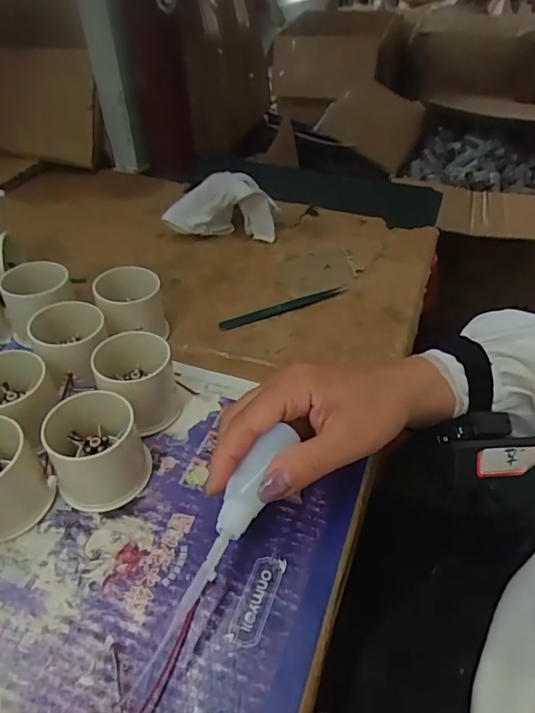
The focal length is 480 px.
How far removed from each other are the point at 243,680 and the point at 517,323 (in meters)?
0.285

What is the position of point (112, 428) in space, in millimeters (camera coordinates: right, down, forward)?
(-102, 47, 313)

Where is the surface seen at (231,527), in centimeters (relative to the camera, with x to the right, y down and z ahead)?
(-1.8, 8.5, 23.7)

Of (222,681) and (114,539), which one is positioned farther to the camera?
(114,539)

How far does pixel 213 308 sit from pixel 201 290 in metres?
0.032

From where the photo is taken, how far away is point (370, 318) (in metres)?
0.421

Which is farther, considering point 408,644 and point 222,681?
point 408,644

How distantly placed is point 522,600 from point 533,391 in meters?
0.127

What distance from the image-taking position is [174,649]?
233 mm

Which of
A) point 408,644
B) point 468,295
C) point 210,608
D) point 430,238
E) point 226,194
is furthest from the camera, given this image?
point 468,295

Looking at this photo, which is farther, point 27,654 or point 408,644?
point 408,644

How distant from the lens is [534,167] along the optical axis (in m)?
1.580

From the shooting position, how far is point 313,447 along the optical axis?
0.249m

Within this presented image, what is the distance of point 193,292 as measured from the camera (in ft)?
1.481

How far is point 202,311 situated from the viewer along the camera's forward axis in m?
0.430

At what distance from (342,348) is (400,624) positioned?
20.1 cm

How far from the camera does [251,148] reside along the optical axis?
950mm

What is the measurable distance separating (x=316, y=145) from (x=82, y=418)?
0.993 meters

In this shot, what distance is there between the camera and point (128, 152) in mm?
663

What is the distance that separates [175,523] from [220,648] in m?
0.072

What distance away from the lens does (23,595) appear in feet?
0.820

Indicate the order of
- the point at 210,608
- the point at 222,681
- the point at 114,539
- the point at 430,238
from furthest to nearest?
the point at 430,238
the point at 114,539
the point at 210,608
the point at 222,681

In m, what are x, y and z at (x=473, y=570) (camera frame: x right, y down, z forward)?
(0.139, 0.144, 0.323)
